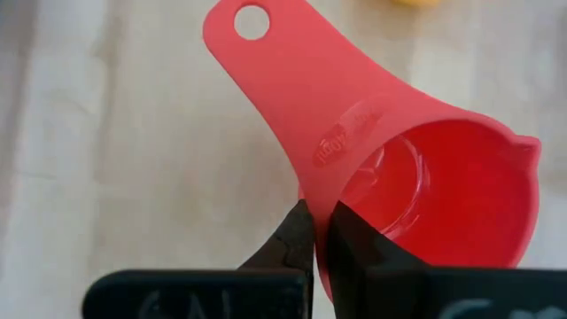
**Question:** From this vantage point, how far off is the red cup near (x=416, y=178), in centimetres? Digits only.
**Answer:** 12.8

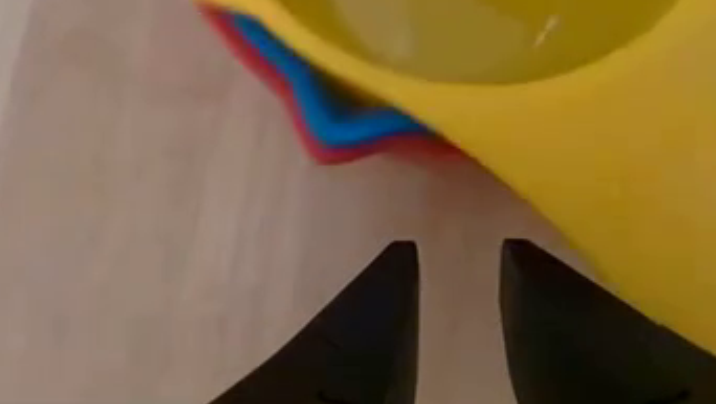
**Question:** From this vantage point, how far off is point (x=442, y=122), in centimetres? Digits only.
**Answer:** 8.0

